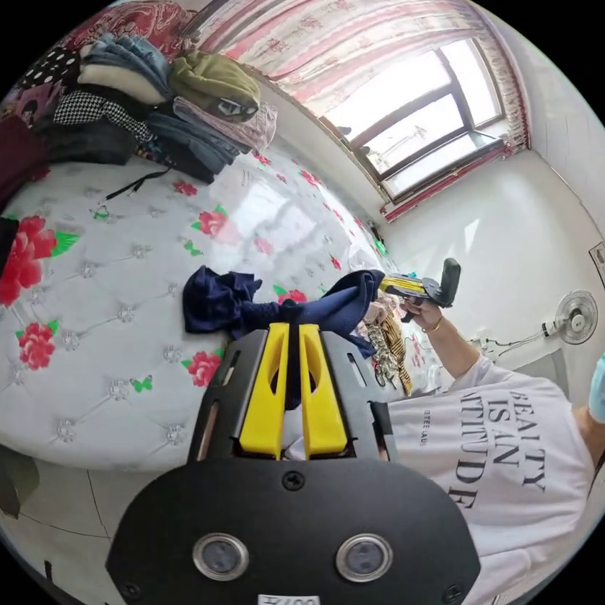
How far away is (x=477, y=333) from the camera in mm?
1572

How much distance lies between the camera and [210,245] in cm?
51.0

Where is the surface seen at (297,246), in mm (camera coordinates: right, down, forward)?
(-22, -239, 852)

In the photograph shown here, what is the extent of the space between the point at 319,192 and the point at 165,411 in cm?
170.0

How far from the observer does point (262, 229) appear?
0.726 m

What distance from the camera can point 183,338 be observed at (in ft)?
1.166

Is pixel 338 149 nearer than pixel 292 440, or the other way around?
pixel 292 440

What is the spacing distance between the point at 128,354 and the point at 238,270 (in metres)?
0.352

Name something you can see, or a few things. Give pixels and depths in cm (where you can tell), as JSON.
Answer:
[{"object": "dark blue long sleeve", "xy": [219, 302], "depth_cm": 41.2}, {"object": "white T-shirt", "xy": [511, 461]}]

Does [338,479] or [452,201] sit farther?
[452,201]

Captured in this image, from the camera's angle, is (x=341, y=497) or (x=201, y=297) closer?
(x=341, y=497)

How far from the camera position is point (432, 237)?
2126mm

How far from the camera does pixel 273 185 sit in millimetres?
987

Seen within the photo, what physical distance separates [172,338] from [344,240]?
127.4 centimetres

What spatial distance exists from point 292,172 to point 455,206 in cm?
203.7

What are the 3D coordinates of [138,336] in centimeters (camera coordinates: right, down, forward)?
(-29.5, 5.4, 29.0)

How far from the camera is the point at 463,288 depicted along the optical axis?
5.930ft

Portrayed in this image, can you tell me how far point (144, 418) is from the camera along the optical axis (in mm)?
231
